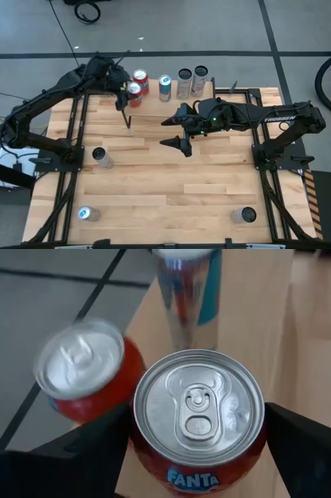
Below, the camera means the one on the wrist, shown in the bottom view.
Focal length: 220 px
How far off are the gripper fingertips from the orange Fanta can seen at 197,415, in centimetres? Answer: 2.1
